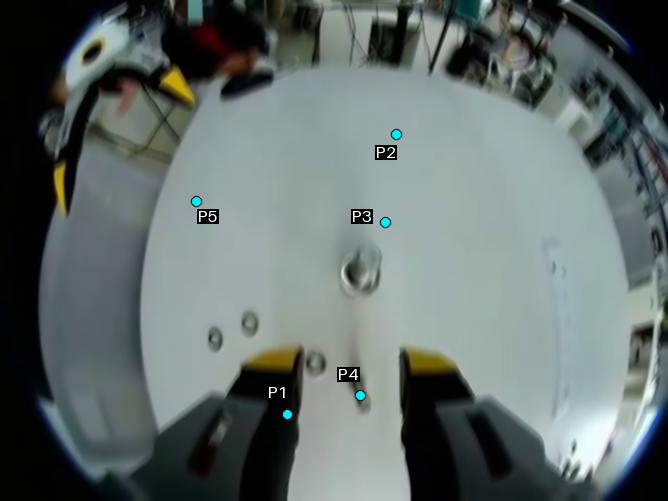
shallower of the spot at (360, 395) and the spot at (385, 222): spot at (360, 395)
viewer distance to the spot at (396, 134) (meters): 0.279
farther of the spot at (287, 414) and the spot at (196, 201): spot at (196, 201)
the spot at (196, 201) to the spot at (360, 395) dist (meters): 0.285
